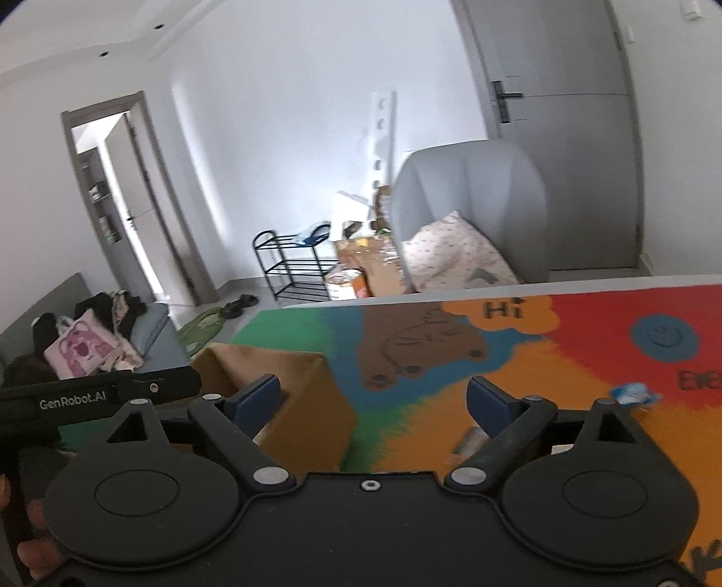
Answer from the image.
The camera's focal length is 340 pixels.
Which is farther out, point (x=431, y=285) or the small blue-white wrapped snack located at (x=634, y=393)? point (x=431, y=285)
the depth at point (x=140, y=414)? 0.072 m
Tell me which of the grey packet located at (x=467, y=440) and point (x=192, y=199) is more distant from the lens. point (x=192, y=199)
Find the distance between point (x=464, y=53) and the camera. 1.397 m
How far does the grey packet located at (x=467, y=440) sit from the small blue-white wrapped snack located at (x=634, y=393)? 0.153 m
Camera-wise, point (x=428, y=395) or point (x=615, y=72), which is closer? point (x=428, y=395)
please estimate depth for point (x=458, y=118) 1.608 m
